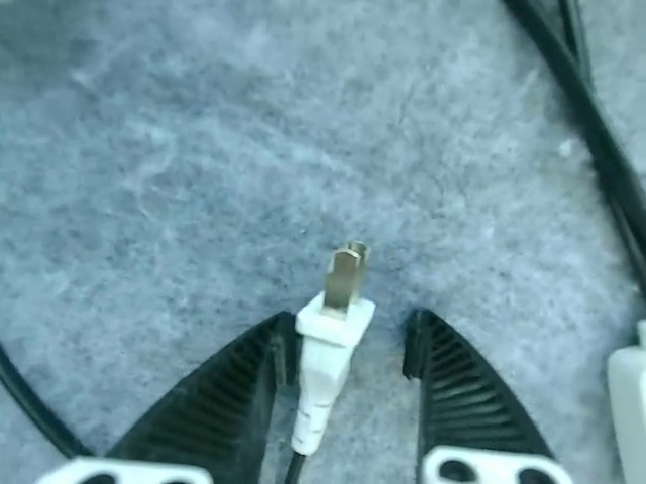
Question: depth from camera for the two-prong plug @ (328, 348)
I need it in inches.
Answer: approx. 4.0 in

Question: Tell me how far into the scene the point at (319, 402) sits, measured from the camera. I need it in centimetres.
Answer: approx. 10.7 cm

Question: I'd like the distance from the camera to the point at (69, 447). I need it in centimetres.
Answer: approx. 11.9 cm

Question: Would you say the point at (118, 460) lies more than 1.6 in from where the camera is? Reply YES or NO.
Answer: YES

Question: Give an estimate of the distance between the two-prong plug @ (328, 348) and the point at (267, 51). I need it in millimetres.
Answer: approx. 68 mm

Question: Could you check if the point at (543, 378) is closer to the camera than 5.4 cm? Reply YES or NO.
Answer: NO

